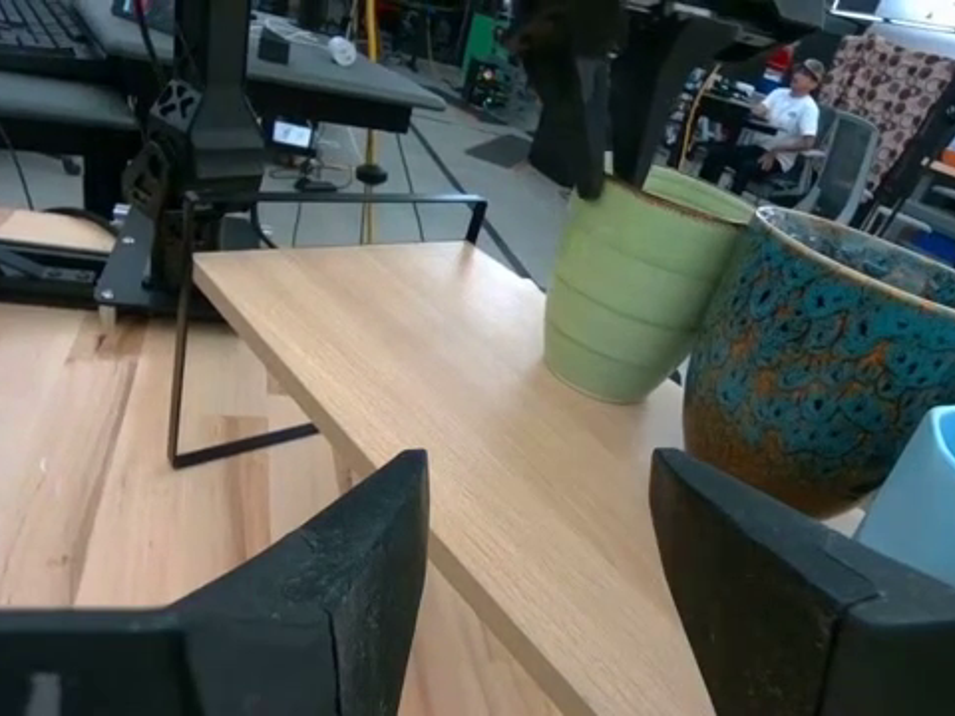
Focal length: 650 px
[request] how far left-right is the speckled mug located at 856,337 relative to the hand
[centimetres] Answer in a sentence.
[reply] Taken left-right from the claw, the speckled mug located at 856,337 is located 11 cm right.
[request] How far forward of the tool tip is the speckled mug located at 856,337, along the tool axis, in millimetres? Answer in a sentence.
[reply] The forward distance from the fingertips along the gripper's axis to the speckled mug located at 856,337 is 99 mm.
